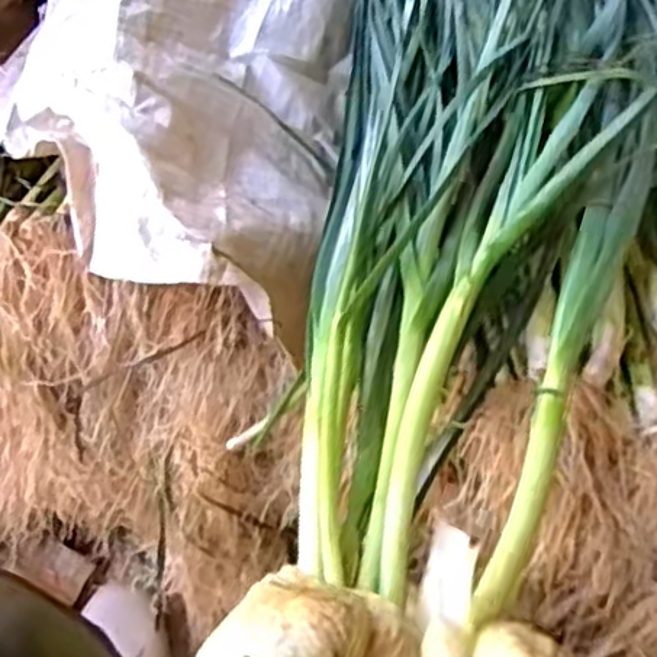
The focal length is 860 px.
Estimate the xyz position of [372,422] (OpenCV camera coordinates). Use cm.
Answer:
(2.0, 4.4, 44.7)

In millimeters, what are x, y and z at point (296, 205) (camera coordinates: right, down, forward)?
(-23, -90, 618)

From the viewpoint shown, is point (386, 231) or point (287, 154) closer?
point (386, 231)

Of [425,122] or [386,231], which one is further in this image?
[425,122]

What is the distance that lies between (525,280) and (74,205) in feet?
1.008

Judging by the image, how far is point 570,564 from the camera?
512 mm

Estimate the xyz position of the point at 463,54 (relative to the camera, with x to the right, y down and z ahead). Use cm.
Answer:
(10.7, -21.8, 67.4)

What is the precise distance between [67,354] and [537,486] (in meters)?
0.340

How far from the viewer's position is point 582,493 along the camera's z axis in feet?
1.675

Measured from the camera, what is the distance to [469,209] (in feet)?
1.831

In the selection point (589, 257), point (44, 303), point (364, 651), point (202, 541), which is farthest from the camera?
point (202, 541)

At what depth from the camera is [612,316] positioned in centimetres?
54.8

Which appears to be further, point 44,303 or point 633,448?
point 44,303

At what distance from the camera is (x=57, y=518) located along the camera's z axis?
705 millimetres

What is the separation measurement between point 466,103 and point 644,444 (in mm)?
249

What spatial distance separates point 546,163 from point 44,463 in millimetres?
423

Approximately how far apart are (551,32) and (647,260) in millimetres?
200

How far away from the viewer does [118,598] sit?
2.443 ft

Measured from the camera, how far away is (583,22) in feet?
2.276

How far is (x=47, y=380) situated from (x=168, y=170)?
186mm

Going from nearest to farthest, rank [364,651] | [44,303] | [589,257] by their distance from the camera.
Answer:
1. [364,651]
2. [589,257]
3. [44,303]

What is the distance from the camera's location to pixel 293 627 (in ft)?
1.152

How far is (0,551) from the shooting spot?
76.3 centimetres
